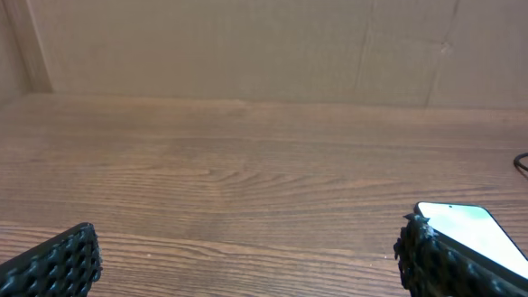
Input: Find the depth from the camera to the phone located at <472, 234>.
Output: 29.5cm
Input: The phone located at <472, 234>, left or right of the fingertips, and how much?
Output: Right by 23.7cm
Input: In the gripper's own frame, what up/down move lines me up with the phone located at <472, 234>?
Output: Down by 14.8cm
